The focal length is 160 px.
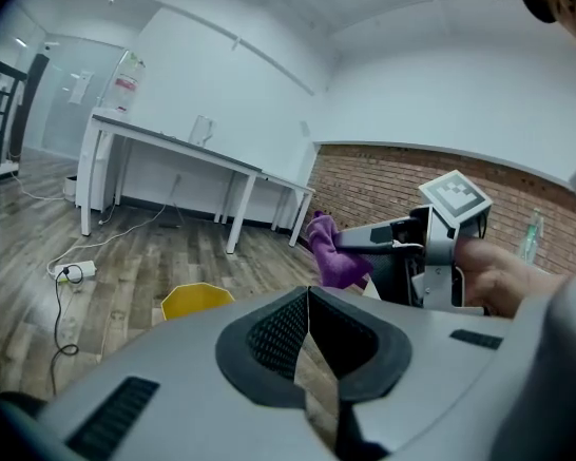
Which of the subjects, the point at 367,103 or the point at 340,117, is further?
the point at 340,117

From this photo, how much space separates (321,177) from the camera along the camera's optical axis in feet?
6.635

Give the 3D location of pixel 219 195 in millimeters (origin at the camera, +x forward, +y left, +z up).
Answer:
(1798, 812, 397)

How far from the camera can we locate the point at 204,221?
1.783 metres

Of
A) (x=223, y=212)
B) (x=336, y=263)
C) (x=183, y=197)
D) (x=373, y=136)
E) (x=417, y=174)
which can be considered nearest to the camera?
(x=336, y=263)

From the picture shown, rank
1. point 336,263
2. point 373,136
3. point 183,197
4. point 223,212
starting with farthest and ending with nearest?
point 223,212 → point 183,197 → point 373,136 → point 336,263

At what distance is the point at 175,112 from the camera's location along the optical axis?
1.136 m

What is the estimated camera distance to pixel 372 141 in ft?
4.439

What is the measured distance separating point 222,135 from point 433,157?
2106 millimetres

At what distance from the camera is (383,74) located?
1.174 m

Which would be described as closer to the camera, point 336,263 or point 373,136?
point 336,263

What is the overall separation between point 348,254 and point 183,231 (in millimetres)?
1589

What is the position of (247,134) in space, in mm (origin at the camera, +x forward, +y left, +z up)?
(1616, 490, 1088)

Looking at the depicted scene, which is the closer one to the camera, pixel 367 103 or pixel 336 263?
pixel 336 263

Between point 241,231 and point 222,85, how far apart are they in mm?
1672

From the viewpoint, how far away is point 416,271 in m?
0.166

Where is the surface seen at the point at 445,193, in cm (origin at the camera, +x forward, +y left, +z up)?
(12.1, -17.1, 3.5)

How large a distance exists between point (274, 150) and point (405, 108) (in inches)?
62.43

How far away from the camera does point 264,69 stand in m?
1.335

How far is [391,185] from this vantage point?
1.285m

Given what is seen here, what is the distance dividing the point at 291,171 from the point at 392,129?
4.485ft

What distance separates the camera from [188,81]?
1047 millimetres

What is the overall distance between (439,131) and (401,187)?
0.624 m
